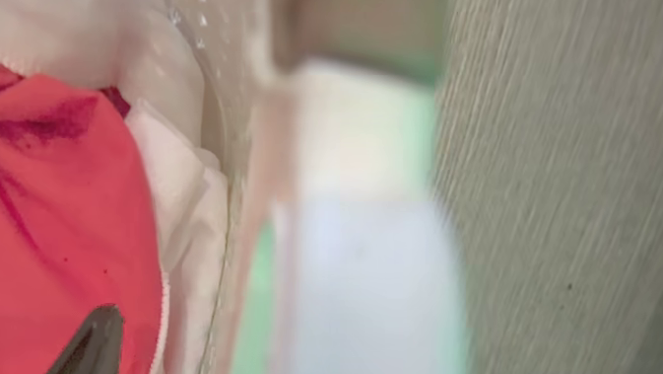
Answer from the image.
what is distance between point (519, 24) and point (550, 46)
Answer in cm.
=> approx 1.3 cm
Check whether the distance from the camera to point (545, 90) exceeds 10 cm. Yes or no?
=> yes
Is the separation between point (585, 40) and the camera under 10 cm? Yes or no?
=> no
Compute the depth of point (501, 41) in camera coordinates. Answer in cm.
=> Roughly 19.6 cm from the viewpoint.
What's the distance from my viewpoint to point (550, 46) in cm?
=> About 19.8 cm from the camera.
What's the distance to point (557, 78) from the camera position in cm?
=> Roughly 20.0 cm.
